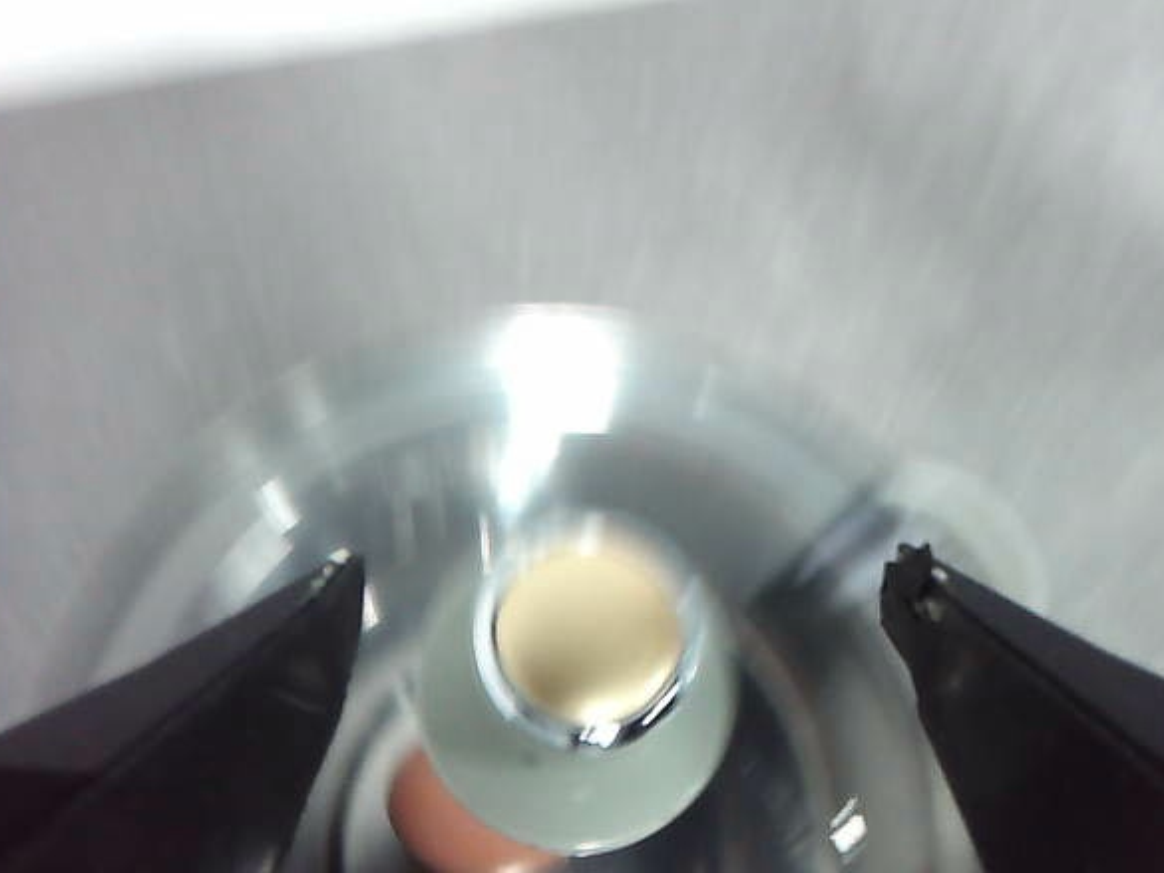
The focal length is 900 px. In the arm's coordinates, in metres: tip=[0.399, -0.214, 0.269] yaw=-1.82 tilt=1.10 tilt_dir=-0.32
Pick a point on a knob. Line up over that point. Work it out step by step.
Knob: pixel (591, 635)
Going straight down, the gripper lands at: (591, 733)
Error right in the picture ≈ 0.000 m
Error up in the picture ≈ 0.017 m
Picture right, in the arm's axes = (cos(yaw), sin(yaw)) = (cos(-1.82), sin(-1.82)) = (-0.247, -0.969)
Picture up, in the arm's axes = (-sin(yaw), cos(yaw)) = (0.969, -0.247)
Move = error right · picture right + error up · picture up = 0.000 · (-0.247, -0.969) + 0.017 · (0.969, -0.247) = (0.016, -0.004) m
Goal = tip + move = (0.399, -0.214) + (0.016, -0.004) = (0.415, -0.218) m
Length of the move = √(0.016² + (-0.004)²) = 0.016 m
Already lined up (within 0.02 m)? 0.016 < 0.02, so yes
